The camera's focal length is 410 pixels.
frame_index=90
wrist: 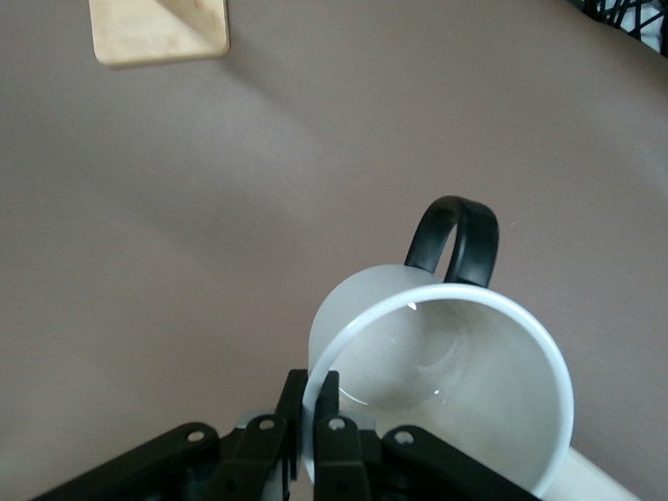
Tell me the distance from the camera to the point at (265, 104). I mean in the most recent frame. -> 479mm
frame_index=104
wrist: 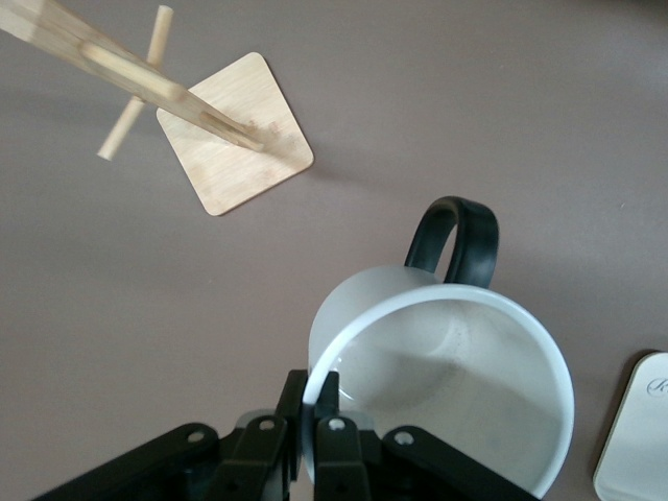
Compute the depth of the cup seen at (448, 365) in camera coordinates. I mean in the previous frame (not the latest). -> 194mm
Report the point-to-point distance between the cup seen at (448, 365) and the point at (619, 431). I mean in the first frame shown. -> 429mm
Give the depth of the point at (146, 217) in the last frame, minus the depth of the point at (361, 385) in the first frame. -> 356mm
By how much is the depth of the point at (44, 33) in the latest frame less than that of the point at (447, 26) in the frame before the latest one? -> 261mm
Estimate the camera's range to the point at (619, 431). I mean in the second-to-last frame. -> 477mm
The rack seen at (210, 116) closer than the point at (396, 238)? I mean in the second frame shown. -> Yep
